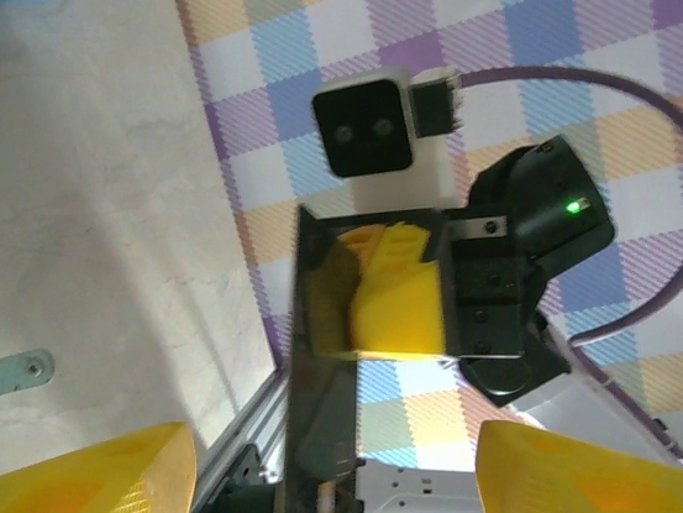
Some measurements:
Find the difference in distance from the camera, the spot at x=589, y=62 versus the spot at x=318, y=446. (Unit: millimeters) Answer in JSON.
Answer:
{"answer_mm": 535}
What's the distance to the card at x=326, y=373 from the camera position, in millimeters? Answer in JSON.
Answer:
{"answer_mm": 139}
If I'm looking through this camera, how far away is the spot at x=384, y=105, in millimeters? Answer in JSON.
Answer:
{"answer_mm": 206}
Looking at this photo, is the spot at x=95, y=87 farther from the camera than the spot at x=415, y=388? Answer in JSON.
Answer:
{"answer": false}
